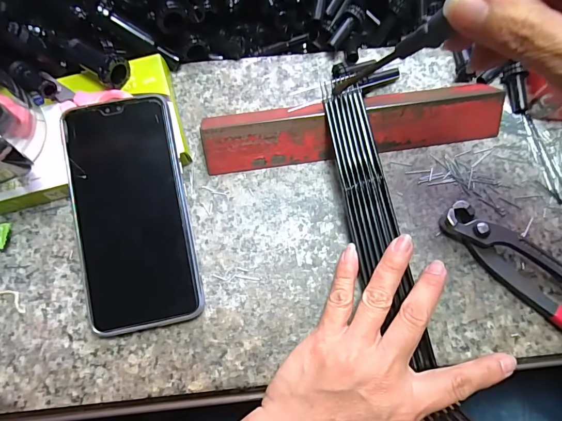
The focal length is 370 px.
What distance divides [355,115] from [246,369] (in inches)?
7.56

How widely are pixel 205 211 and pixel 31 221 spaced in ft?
0.424

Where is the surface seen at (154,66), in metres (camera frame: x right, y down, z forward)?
(-0.100, -0.114, 0.291)

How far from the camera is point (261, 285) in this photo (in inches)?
10.19

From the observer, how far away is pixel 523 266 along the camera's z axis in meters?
0.263

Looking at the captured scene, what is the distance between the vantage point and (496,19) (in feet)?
0.446

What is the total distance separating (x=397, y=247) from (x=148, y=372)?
0.184m

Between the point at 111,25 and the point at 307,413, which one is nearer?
the point at 307,413

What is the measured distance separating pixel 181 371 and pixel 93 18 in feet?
0.869

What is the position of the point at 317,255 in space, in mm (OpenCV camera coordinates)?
(26, 32, 266)

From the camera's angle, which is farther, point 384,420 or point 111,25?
point 111,25

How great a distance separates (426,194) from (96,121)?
0.245 metres

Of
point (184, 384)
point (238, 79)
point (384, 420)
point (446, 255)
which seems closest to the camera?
point (384, 420)

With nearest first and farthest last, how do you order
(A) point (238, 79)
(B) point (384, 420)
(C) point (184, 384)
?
(B) point (384, 420) → (C) point (184, 384) → (A) point (238, 79)

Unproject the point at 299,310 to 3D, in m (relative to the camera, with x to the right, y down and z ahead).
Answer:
(0.013, 0.069, 0.254)

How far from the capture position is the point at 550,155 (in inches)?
11.45

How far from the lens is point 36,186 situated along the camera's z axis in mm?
261

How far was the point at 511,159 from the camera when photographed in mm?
289

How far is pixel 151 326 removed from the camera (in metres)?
0.246

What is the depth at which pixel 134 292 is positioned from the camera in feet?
0.802

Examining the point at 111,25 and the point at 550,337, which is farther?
the point at 111,25

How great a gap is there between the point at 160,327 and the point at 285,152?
153 millimetres

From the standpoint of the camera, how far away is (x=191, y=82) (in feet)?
1.016
